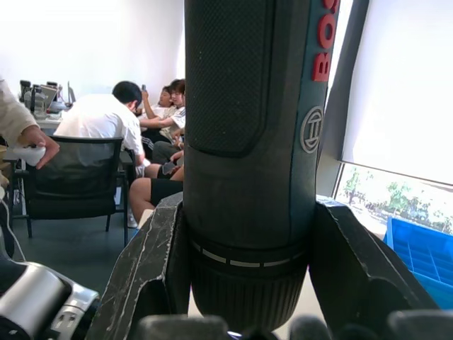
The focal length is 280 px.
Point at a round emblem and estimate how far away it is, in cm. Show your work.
Pixel: (312, 124)
Opposite edges: (307, 152), (314, 107)
Size in the image = sqrt((314 - 307)^2 + (152 - 107)^2) = 46 px
True size ≈ 1.1 cm
Distance = focal length * true size / size in the image = 280 * 1.1 / 46 = 6.7 cm
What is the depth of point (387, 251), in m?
0.063
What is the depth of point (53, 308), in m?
0.249
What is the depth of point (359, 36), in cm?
99.5
